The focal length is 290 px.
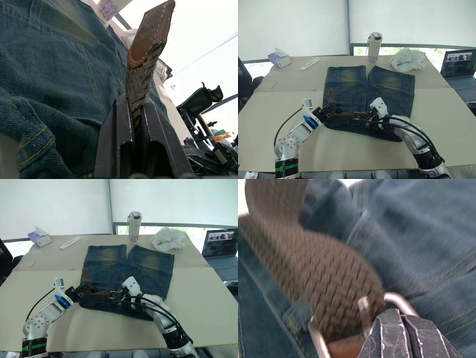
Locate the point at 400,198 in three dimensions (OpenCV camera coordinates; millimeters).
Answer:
(34, -54, 228)

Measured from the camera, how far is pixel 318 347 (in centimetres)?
11.1

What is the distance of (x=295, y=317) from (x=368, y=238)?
0.07 meters

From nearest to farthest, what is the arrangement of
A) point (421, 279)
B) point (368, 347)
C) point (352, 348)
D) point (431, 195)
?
point (368, 347) → point (352, 348) → point (421, 279) → point (431, 195)

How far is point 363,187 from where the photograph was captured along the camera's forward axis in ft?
0.82

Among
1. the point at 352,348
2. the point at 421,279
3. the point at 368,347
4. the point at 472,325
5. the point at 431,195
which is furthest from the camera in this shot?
the point at 431,195

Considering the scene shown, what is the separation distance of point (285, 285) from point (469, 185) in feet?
0.56

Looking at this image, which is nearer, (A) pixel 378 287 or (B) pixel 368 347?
(B) pixel 368 347

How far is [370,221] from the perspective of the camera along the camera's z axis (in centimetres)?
19.4

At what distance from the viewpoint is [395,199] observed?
8.96 inches

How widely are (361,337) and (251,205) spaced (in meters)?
0.10

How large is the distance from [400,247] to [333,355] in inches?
4.01

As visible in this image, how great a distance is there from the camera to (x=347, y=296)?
0.11 metres

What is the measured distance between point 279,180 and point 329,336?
0.09 metres

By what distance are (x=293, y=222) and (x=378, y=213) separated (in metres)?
0.09

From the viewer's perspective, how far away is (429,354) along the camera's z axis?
67mm

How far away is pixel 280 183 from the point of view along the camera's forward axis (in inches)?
6.21

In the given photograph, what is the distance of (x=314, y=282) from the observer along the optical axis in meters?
0.12

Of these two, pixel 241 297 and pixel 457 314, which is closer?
pixel 457 314

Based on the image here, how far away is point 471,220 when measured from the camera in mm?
197

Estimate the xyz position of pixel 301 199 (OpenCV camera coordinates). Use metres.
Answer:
(-0.030, -0.037, 0.163)

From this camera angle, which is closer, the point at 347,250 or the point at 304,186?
the point at 347,250

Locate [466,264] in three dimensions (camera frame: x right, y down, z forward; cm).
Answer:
(6.5, -0.2, 16.8)
